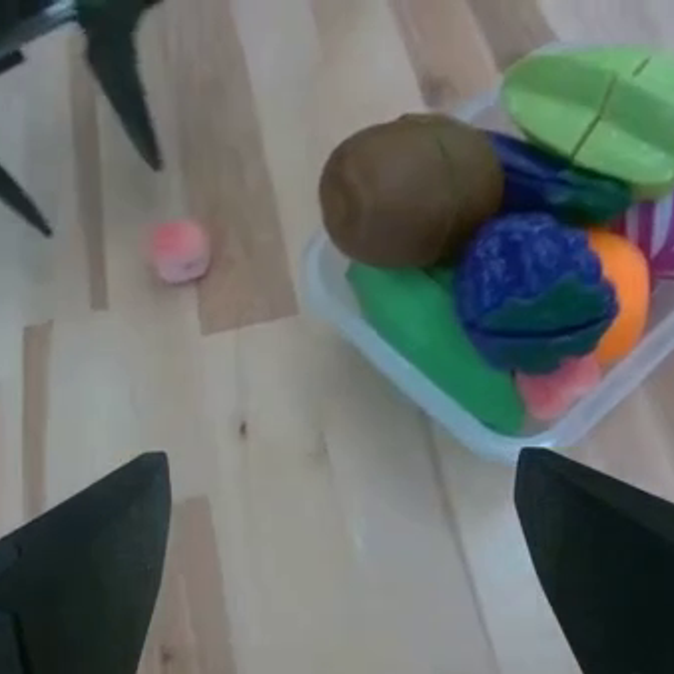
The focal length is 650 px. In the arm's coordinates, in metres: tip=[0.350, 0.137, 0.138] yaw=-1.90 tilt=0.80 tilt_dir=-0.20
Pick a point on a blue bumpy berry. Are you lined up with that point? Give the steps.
Blue bumpy berry: pixel (535, 278)
Where the gripper would land if lowered straight down: (361, 581)
Offset right in the image ≈ 0.055 m
Offset up in the image ≈ 0.075 m
Image right, in the arm's axes = (cos(yaw), sin(yaw)) = (cos(-1.90), sin(-1.90)) = (-0.323, -0.946)
Image up, in the arm's axes = (-sin(yaw), cos(yaw)) = (0.946, -0.323)
Move = offset right × image right + offset up × image up = 0.055 × (-0.323, -0.946) + 0.075 × (0.946, -0.323) = (0.053, -0.076) m
Goal = tip + move = (0.350, 0.137) + (0.053, -0.076) = (0.403, 0.061) m
Length of the move = √(0.053² + (-0.076)²) = 0.093 m
Lined up (within 0.02 m)? 0.093 ≥ 0.02, so no
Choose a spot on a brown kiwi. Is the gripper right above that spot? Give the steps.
Brown kiwi: pixel (411, 190)
Where the gripper would land if lowered straight down: (361, 581)
Offset right in the image ≈ 0.023 m
Offset up in the image ≈ 0.116 m
Image right, in the arm's axes = (cos(yaw), sin(yaw)) = (cos(-1.90), sin(-1.90)) = (-0.323, -0.946)
Image up, in the arm's axes = (-sin(yaw), cos(yaw)) = (0.946, -0.323)
Move = offset right × image right + offset up × image up = 0.023 × (-0.323, -0.946) + 0.116 × (0.946, -0.323) = (0.102, -0.059) m
Goal = tip + move = (0.350, 0.137) + (0.102, -0.059) = (0.452, 0.078) m
Length of the move = √(0.102² + (-0.059)²) = 0.118 m
Lined up (within 0.02 m)? 0.118 ≥ 0.02, so no
